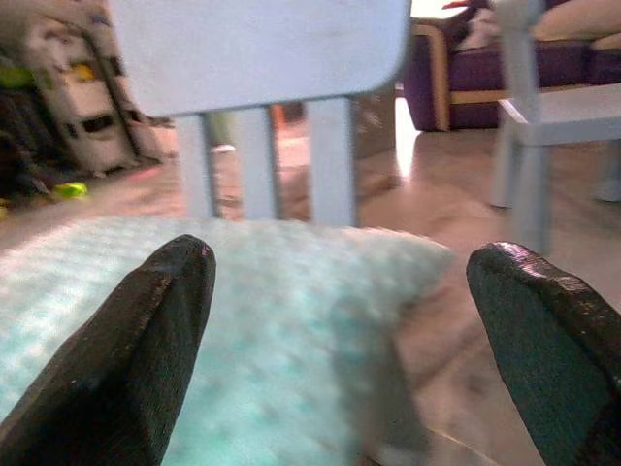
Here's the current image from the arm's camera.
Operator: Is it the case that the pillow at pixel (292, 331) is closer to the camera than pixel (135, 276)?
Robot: no
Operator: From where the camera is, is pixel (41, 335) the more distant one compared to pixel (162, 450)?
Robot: yes
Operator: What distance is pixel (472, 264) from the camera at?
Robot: 10.4 centimetres
